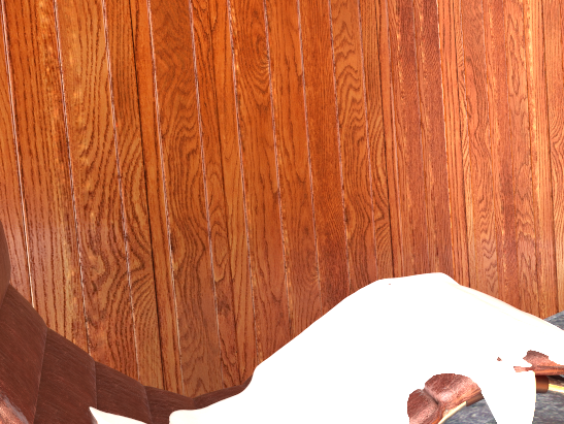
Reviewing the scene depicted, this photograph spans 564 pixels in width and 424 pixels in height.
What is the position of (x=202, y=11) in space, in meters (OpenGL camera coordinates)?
(-0.20, 0.50, -2.27)

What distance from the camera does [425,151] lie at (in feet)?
9.35

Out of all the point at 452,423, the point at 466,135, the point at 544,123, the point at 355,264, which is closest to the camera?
the point at 452,423

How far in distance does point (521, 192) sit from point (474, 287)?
41 centimetres

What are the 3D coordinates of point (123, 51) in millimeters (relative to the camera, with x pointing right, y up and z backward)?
(-367, 373, -2136)

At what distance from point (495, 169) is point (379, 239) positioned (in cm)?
61

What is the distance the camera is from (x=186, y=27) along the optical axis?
224 cm

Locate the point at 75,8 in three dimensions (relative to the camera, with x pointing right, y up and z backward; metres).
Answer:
(-0.46, 0.45, -2.05)

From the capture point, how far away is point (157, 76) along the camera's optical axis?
2.20 m

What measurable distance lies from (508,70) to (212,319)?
144 cm

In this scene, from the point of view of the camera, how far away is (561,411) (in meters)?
2.49

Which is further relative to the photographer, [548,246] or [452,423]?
[548,246]

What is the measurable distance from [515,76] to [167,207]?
4.88 feet

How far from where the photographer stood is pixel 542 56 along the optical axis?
325cm

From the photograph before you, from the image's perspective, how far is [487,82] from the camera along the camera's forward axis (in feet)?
9.98

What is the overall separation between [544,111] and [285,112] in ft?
4.12

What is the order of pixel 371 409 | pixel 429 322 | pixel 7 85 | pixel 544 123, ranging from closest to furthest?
pixel 371 409, pixel 429 322, pixel 7 85, pixel 544 123

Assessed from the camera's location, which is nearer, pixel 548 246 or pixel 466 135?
pixel 466 135

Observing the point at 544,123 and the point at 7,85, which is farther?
the point at 544,123

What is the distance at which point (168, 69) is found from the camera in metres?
2.22

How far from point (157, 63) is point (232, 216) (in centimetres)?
44

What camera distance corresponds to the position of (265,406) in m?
1.61

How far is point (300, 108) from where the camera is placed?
8.21 feet
